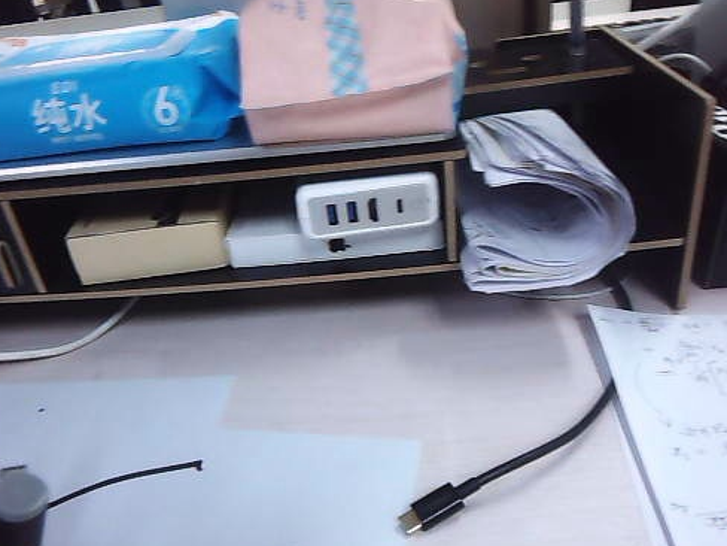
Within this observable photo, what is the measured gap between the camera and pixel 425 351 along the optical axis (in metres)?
0.384

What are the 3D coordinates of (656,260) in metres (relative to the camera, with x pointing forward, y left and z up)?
(0.408, -0.173, 0.007)

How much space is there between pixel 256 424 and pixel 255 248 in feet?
0.357

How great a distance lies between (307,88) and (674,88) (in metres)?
0.200

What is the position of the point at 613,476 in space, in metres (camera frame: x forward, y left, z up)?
(0.291, -0.107, -0.087)

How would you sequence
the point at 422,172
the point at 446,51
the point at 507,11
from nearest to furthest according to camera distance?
the point at 446,51 < the point at 422,172 < the point at 507,11

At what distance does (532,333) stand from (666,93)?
0.497 feet

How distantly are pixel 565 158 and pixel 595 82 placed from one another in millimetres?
140

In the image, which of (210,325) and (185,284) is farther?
(210,325)

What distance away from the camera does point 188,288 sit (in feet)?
1.305

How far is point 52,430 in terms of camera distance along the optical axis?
13.98 inches

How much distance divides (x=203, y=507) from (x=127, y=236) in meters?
0.169

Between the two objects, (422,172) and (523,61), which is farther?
(523,61)

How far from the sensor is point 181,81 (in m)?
0.353

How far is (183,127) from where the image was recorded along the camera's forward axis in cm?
36.1

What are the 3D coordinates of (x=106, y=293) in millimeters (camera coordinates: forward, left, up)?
(399, 153, -12)

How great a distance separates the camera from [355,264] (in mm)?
394

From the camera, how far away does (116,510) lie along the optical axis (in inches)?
11.80

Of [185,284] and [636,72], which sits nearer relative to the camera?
[185,284]

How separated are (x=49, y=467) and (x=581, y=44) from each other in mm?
424

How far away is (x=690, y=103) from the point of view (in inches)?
14.30

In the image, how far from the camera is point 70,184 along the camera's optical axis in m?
0.366

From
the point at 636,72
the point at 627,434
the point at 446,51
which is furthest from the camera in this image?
the point at 636,72
